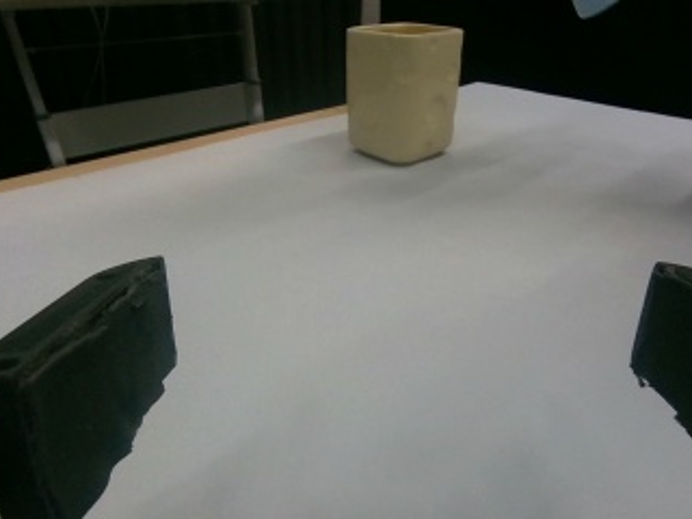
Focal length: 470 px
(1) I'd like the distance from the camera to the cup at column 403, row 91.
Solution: 39.6 cm.
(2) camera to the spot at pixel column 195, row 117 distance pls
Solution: 173.3 cm.
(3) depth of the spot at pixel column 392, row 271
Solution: 28.5 cm.
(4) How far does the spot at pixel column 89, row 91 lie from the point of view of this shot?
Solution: 169.2 cm.
